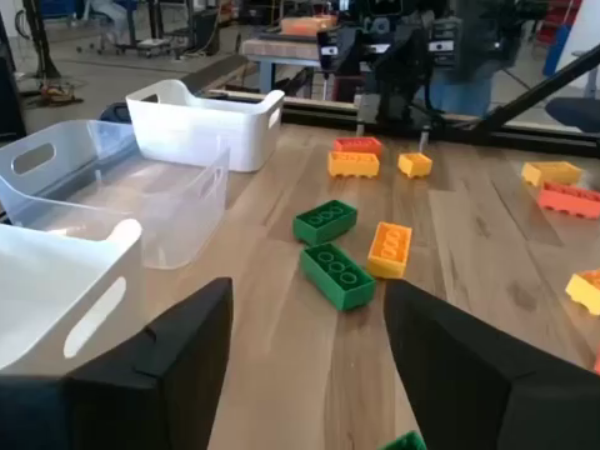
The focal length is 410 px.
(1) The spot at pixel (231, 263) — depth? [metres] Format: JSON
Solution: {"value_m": 0.368}
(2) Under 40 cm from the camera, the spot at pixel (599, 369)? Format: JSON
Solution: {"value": true}
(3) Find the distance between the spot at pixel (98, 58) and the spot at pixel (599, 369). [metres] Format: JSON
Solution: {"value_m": 5.439}
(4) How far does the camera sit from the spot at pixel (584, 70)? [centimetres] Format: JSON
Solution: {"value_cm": 60.9}
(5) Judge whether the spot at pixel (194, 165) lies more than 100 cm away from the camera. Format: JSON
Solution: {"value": false}
